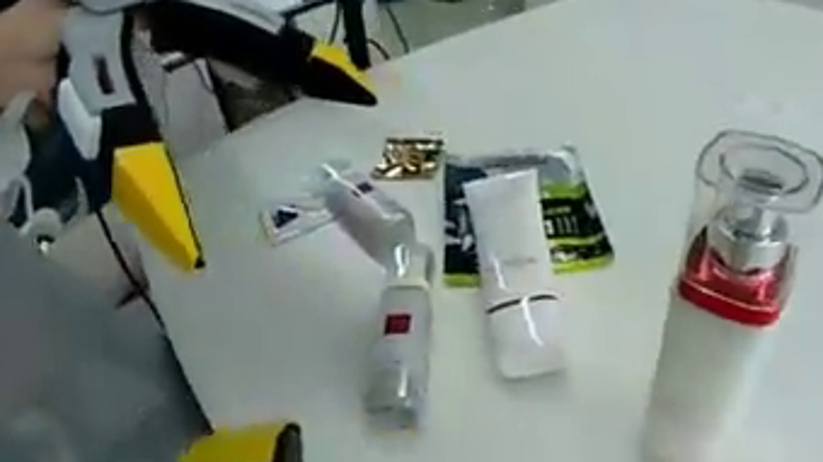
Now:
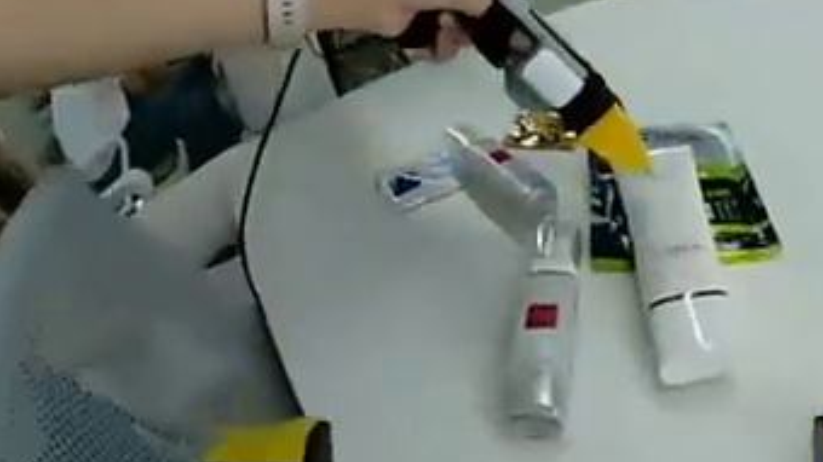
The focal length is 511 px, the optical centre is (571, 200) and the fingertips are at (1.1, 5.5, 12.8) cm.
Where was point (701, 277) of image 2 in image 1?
[536, 284]
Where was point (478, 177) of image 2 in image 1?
[347, 208]
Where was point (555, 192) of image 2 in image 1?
[412, 217]
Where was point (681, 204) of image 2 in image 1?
[521, 222]
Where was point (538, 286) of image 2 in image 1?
[394, 299]
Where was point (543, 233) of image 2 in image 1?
[401, 254]
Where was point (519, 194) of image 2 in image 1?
[381, 221]
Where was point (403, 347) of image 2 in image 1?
[285, 360]
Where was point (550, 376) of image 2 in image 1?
[407, 375]
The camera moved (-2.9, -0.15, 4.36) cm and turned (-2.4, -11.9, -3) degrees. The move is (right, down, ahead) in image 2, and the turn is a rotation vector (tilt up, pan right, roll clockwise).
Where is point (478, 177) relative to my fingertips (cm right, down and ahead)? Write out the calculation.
Same point in image 1: (347, 208)
Lens distortion: too large to triangulate
Depth by eye ≈ 35.6 cm
Right of the camera = (x - centre x) · depth / focal length = (478 - 571) · 35.6 / 511 = -6.5 cm
Down from the camera = (y - centre y) · depth / focal length = (177 - 200) · 35.6 / 511 = -1.6 cm
Offset = (right, down, depth) - fingertips = (-6.5, -1.6, 35.6) - (1.1, 5.5, 12.8) = (-7.6, -7.1, 22.8) cm
Between the fingers? no
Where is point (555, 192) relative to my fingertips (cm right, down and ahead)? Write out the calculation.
Same point in image 1: (412, 217)
Lens distortion: too large to triangulate
Depth by eye ≈ 32.9 cm
Right of the camera = (x - centre x) · depth / focal length = (555 - 571) · 32.9 / 511 = -1.0 cm
Down from the camera = (y - centre y) · depth / focal length = (192 - 200) · 32.9 / 511 = -0.5 cm
Offset = (right, down, depth) - fingertips = (-1.0, -0.5, 32.9) - (1.1, 5.5, 12.8) = (-2.1, -6.0, 20.1) cm
Between the fingers? no
